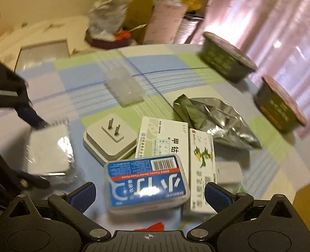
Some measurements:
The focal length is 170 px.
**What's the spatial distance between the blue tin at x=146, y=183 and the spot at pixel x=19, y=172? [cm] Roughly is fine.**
About 12 cm.

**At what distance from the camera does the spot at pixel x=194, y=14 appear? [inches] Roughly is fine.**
Estimated at 47 in.

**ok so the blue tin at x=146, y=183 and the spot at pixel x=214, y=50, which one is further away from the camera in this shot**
Probably the spot at pixel x=214, y=50.

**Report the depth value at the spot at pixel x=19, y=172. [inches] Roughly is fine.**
4 in.

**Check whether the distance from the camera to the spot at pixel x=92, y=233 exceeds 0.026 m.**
yes

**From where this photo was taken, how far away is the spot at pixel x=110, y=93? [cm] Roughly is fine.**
Approximately 28 cm.

